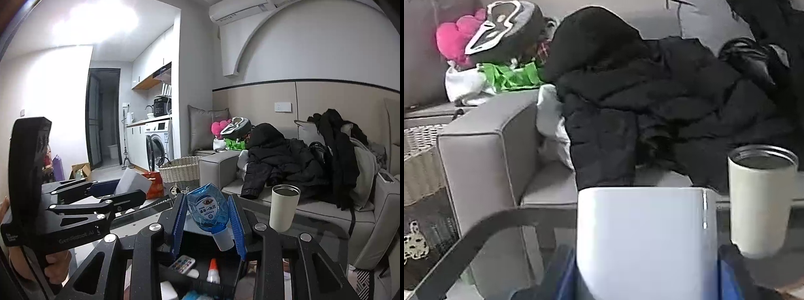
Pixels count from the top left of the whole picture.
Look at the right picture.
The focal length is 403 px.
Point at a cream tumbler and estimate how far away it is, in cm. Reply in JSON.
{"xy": [760, 201], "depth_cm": 46.0}
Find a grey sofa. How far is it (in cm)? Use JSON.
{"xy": [494, 148], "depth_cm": 84.0}
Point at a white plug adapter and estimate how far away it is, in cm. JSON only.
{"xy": [648, 259], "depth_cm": 11.0}
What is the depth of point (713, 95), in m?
0.99
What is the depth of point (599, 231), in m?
0.11
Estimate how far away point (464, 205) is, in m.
0.90
